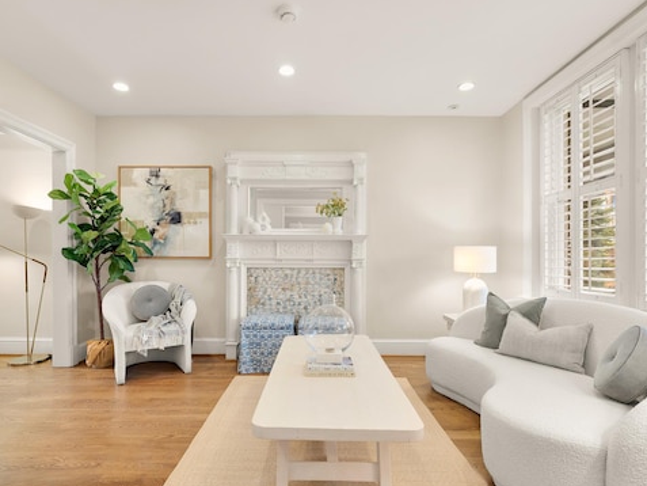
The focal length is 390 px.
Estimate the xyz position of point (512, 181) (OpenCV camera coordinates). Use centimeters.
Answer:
(199, -64, 417)

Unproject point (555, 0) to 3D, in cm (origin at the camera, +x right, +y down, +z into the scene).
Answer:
(142, -149, 249)

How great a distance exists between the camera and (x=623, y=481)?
1424mm

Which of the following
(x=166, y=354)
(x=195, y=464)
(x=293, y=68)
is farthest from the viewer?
(x=166, y=354)

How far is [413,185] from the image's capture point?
4.39m

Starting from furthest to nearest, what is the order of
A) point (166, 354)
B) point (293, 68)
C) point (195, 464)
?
point (166, 354) → point (293, 68) → point (195, 464)

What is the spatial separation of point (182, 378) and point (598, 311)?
10.9ft

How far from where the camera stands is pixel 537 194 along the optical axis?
3827 mm

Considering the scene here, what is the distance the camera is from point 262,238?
165 inches

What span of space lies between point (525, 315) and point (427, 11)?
7.22 feet

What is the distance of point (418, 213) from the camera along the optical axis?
14.4 ft

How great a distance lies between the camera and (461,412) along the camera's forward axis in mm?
2750

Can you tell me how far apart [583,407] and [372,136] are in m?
3.34

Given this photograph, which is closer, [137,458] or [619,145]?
[137,458]

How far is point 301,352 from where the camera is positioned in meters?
2.55

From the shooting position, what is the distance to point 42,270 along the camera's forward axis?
427cm

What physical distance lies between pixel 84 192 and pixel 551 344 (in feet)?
13.9

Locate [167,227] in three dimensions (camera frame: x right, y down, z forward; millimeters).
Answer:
(-1765, -170, 4327)

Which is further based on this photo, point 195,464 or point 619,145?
point 619,145

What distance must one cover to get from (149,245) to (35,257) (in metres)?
1.30

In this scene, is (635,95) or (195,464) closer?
(195,464)

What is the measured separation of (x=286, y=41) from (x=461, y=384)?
2811 mm

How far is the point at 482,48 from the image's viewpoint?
9.92 feet
